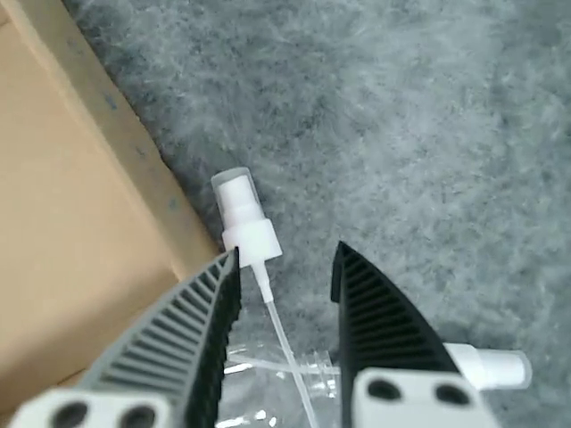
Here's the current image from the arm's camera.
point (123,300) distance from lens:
19 cm.
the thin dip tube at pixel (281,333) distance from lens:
19 cm.
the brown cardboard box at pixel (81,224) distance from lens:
18 cm.
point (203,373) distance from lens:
9 cm.
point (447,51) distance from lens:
16 cm.
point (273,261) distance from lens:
18 cm.
